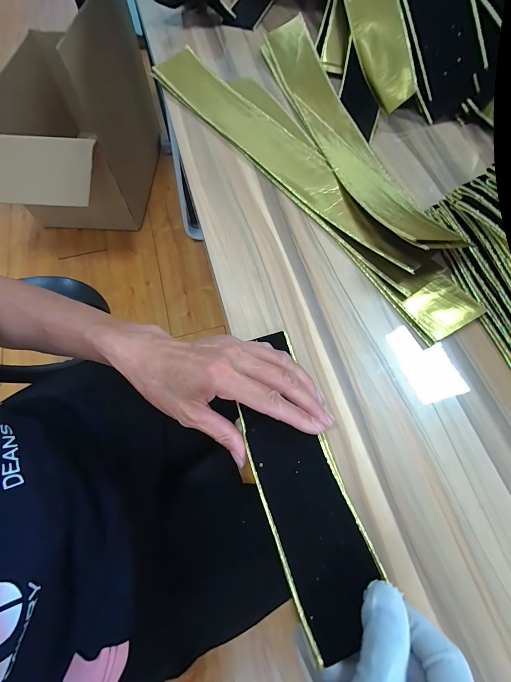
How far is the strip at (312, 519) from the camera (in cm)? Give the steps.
Endpoints: (240, 404), (334, 665)
Actual size ≈ 20.6 cm
Apparent size = √((334 - 240)² + (665 - 404)²) = 277 px
Focal length ≈ 310 px
Distance from the camera = focal length × actual size / apparent size = 310 × 20.6 / 277 = 23.1 cm
